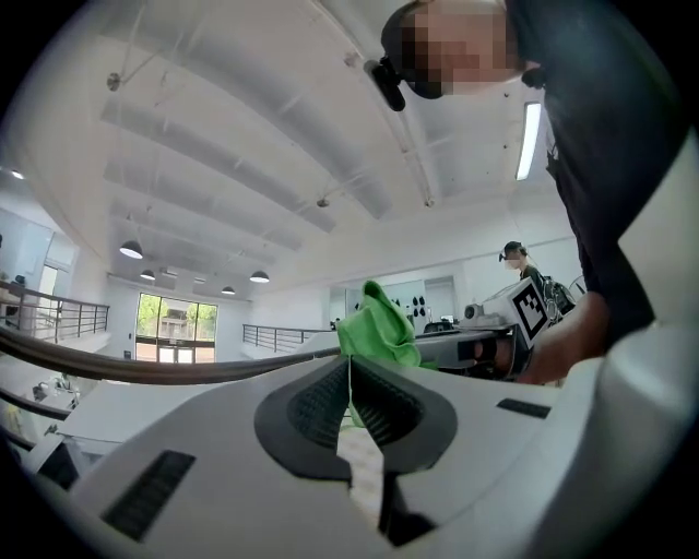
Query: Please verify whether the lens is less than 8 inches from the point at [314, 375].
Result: yes
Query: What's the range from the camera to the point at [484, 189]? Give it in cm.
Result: 261.0 centimetres
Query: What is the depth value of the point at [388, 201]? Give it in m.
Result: 3.226 metres
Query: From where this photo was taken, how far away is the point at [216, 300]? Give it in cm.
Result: 473.8 centimetres
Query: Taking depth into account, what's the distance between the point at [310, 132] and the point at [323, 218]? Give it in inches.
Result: 83.8 inches
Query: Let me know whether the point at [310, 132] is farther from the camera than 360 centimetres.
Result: no
